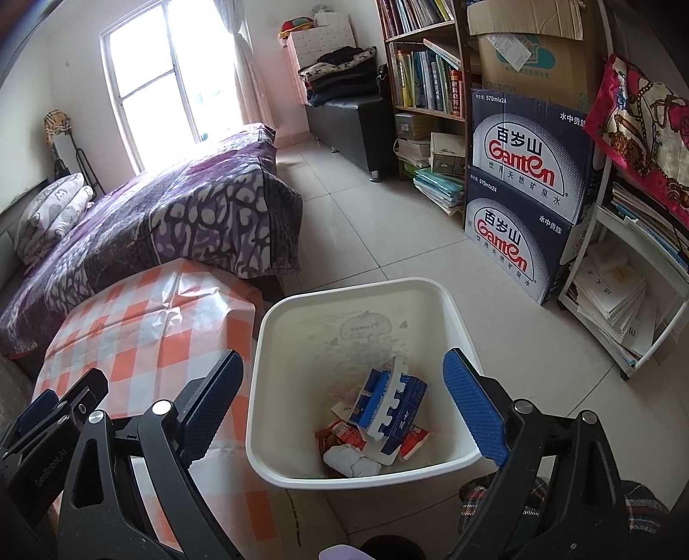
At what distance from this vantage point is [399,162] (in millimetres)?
1099

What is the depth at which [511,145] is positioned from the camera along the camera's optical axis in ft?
1.542

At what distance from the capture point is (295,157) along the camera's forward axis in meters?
1.810

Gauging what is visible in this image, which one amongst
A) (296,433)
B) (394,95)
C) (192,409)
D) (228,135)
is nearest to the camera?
(192,409)

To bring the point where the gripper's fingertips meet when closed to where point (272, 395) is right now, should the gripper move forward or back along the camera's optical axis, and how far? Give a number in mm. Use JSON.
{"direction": "forward", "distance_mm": 135}

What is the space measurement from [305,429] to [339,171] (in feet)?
4.402

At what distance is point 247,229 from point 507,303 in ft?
2.042

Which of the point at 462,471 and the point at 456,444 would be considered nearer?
the point at 456,444

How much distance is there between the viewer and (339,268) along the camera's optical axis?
0.771 metres

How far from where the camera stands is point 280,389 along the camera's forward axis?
0.292m

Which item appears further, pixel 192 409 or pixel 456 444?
pixel 456 444

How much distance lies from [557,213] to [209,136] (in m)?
2.704

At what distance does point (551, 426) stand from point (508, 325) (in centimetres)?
57.2

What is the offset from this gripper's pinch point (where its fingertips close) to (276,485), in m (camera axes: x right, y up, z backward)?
(-0.057, -0.129, -0.034)

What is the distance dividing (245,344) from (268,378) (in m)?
0.073

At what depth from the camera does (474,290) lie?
62.4 centimetres

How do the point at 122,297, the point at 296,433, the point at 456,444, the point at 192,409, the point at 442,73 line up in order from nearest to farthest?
the point at 192,409 < the point at 456,444 < the point at 296,433 < the point at 122,297 < the point at 442,73

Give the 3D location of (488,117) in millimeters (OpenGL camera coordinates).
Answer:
(356, 406, -495)

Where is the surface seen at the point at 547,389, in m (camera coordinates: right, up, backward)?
(0.413, -0.220, -0.392)

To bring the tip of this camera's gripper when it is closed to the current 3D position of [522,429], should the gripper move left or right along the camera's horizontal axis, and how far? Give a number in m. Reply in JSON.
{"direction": "right", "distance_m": 0.050}

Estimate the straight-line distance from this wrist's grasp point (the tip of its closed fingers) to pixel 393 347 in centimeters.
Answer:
28.2

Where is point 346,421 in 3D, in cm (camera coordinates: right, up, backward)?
(0.2, -23.8, -41.1)

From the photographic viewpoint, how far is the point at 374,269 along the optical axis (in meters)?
0.746

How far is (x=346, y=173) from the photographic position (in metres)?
1.355

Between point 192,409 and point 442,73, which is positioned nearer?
point 192,409

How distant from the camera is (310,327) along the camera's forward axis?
0.351 m

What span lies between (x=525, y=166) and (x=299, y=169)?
137.5 centimetres
